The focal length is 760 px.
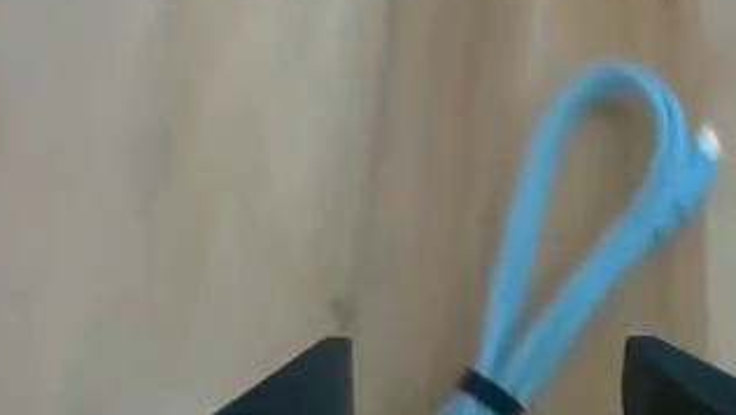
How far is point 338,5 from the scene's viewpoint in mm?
184

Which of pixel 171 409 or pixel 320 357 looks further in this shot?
pixel 171 409

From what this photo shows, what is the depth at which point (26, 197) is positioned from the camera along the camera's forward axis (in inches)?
6.55

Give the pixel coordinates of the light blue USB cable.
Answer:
[571,262]

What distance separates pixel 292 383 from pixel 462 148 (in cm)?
9.3

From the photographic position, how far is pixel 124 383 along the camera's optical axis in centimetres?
15.2

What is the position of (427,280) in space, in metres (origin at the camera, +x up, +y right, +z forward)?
(-0.016, 0.013, 0.159)

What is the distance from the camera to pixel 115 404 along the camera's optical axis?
15.1 centimetres

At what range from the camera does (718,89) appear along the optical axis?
0.176 meters

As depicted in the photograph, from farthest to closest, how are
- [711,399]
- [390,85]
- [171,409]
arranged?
[390,85] → [171,409] → [711,399]

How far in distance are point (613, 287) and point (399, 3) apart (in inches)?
3.31

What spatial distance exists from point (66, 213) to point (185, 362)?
4.2cm

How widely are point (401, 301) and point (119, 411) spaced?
2.36 inches

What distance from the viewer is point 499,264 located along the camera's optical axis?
158 millimetres

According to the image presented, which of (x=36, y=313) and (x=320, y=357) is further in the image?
(x=36, y=313)

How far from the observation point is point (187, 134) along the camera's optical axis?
172 millimetres

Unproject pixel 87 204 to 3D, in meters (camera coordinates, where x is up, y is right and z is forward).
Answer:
(0.001, -0.059, 0.166)

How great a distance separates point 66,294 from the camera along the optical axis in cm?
15.9
